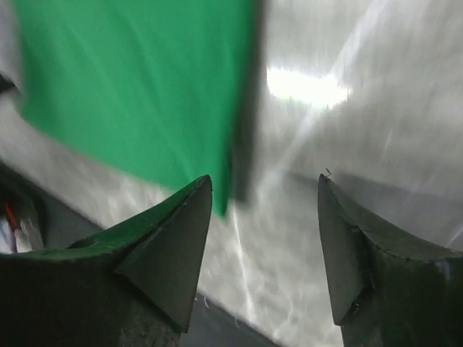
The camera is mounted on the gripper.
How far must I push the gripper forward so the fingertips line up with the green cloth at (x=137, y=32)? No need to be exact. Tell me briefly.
7 centimeters from the fingertips.
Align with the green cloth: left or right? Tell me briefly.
I'm going with left.
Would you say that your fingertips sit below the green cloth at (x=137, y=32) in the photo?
Yes.
